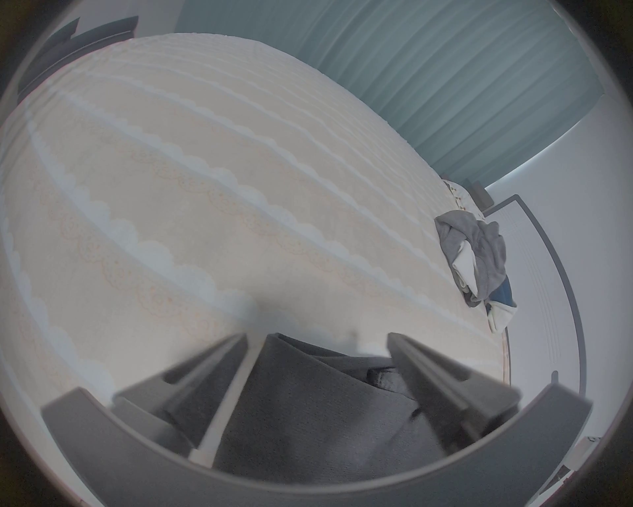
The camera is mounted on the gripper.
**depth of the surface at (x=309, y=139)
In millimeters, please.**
211

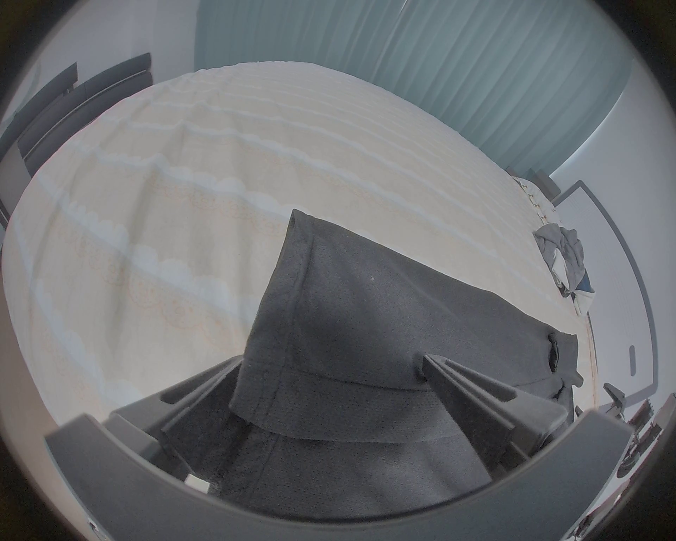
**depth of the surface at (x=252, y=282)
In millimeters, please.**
101

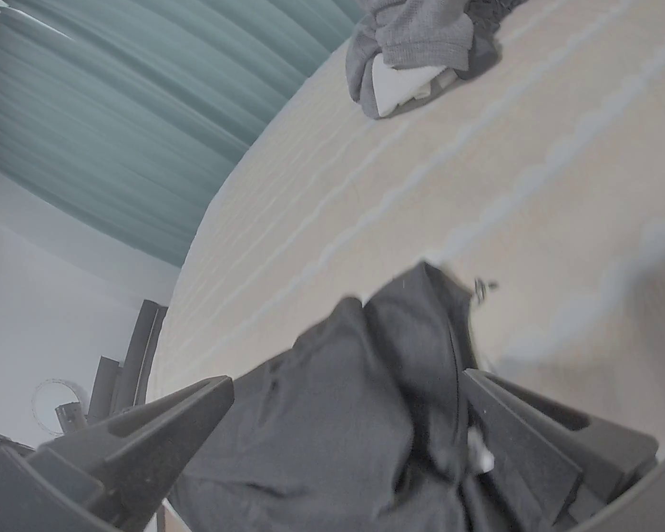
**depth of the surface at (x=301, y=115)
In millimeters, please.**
630

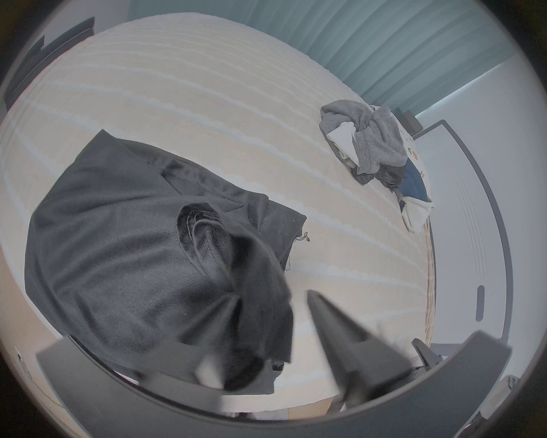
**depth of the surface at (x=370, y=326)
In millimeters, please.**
211

